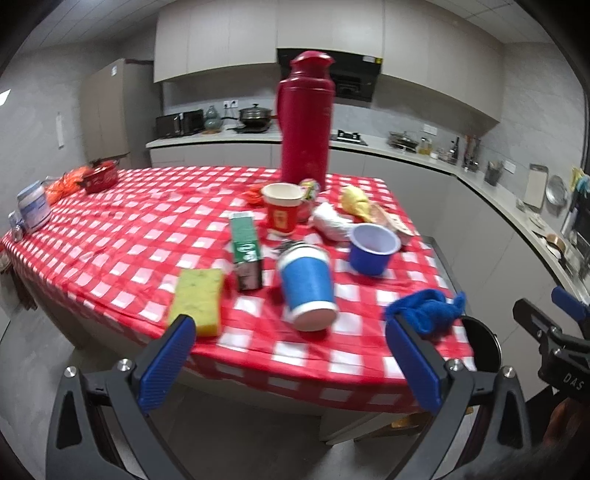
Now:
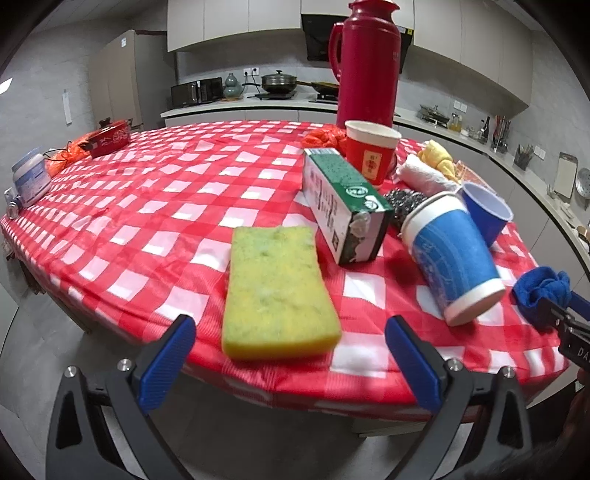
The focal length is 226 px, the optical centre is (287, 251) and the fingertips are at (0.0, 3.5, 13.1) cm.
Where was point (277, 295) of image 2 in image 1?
[193, 305]
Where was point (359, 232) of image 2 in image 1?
[243, 273]
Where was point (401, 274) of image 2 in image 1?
[276, 297]
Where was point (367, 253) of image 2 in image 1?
[254, 285]
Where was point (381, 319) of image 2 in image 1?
[252, 322]
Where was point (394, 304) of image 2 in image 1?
[264, 315]
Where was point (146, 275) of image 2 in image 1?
[133, 294]
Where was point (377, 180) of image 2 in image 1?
[288, 228]
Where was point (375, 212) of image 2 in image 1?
[249, 261]
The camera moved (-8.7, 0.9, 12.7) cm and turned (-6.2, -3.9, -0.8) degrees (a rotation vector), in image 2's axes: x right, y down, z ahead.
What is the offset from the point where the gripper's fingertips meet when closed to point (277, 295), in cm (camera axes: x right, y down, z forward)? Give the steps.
In image 1: (193, 305)
Lens distortion: too large to triangulate
Depth by eye ≈ 12.7 cm
Right of the camera = (x − centre x) × depth / focal length = (277 − 287) × 12.7 / 226 = -0.6 cm
Down from the camera = (y − centre y) × depth / focal length = (295 − 251) × 12.7 / 226 = 2.5 cm
From the fingertips = (right, down, depth) − fingertips = (-0.6, 2.5, 12.7) − (0.0, 3.5, 13.1) = (-0.6, -1.0, -0.4) cm
Is that point where the fingertips would close? maybe
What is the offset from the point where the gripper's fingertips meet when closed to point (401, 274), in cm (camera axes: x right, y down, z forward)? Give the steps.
In image 1: (276, 297)
Lens distortion: too large to triangulate
Depth by eye ≈ 16.7 cm
Right of the camera ≈ 9.3 cm
Down from the camera ≈ 1.9 cm
From the fingertips = (right, down, depth) − fingertips = (9.3, 1.9, 16.7) − (0.0, 3.5, 13.1) = (9.3, -1.6, 3.6) cm
Is that point where the fingertips would close? no
